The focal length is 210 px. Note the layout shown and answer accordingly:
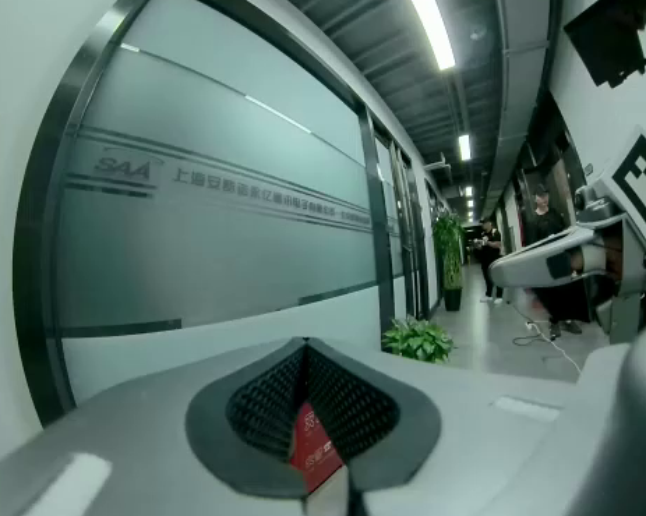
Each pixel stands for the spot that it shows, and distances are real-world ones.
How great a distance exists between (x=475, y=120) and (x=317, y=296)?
4.805m

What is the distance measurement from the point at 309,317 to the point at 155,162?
949mm

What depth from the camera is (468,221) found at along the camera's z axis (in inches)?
205.24

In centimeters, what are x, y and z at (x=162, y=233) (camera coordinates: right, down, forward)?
(-48.9, -6.5, 53.6)

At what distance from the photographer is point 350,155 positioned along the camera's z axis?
1.618m

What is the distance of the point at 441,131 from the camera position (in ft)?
12.295

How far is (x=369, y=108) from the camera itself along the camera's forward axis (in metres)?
1.896

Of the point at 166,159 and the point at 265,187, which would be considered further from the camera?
the point at 265,187

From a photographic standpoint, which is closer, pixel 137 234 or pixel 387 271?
pixel 137 234

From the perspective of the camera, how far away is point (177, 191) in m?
0.572

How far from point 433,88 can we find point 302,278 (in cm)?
354.1

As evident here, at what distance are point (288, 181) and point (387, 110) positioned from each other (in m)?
2.821

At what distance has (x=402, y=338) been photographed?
1.393 meters

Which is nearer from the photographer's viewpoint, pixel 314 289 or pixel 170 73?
pixel 170 73

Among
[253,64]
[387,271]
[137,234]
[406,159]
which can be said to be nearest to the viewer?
[137,234]

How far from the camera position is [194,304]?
61.6 cm

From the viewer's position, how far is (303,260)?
1.065 meters

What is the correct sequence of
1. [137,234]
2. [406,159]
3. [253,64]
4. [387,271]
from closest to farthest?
[137,234] → [253,64] → [387,271] → [406,159]

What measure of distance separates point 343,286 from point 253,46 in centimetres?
157.7

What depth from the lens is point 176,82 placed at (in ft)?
1.700

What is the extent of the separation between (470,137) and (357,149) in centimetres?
417.1

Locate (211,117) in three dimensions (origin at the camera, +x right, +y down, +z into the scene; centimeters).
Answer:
(-43.9, -55.5, 65.7)

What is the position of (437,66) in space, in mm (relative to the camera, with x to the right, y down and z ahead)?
(1634, -2529, 2009)
